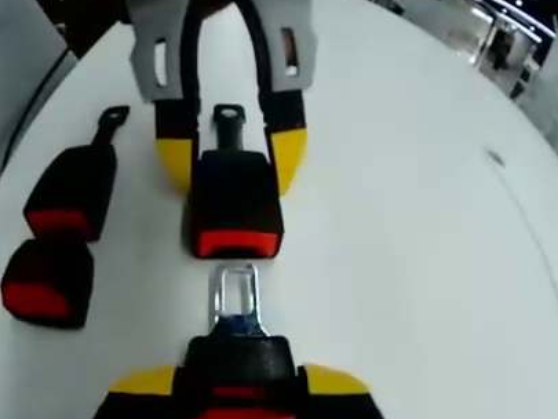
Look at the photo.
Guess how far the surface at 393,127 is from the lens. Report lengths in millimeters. 309 mm.
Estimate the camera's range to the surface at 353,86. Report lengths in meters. 0.361 m.
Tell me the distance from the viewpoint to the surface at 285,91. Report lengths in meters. 0.145 m.
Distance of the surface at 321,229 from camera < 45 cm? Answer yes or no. Yes.
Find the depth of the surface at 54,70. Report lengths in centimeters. 26.6 cm.
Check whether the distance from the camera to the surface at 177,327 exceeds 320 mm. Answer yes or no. No.
